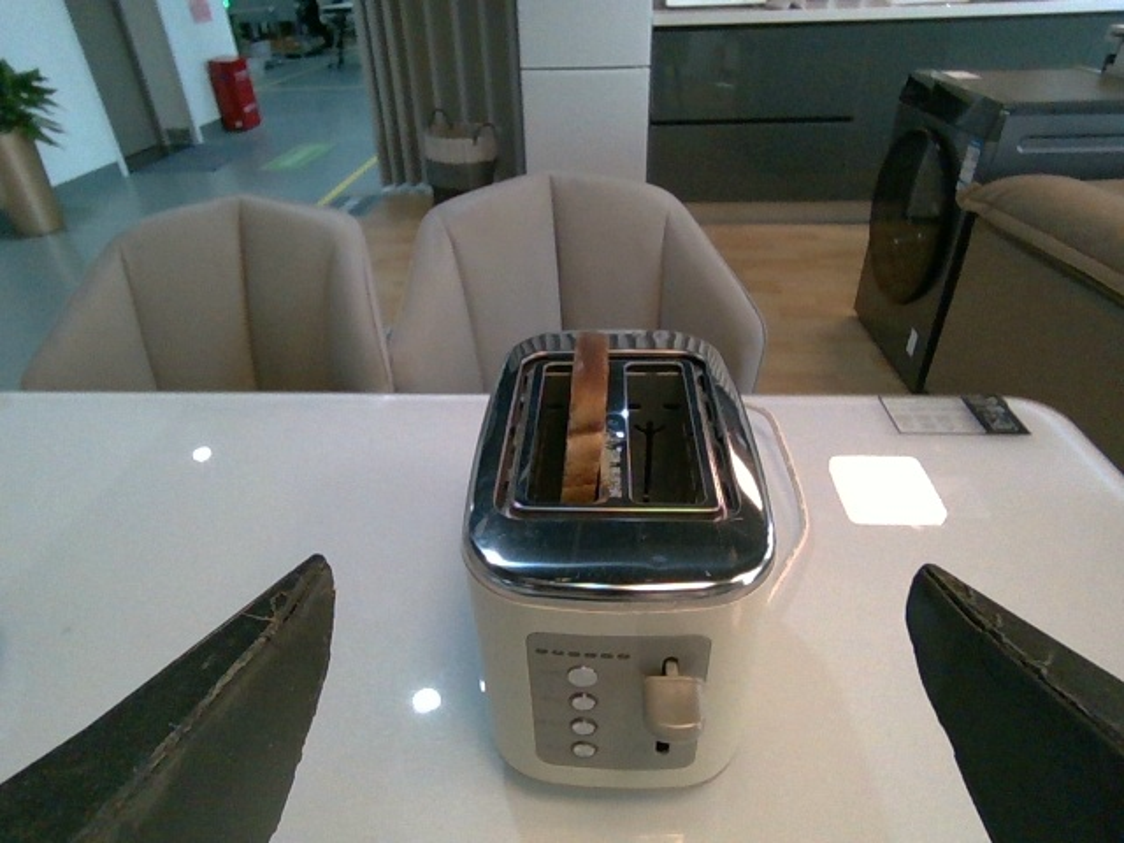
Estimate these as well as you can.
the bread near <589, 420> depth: 0.365 m
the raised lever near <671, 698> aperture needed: 0.025 m
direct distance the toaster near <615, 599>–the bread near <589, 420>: 0.100 m
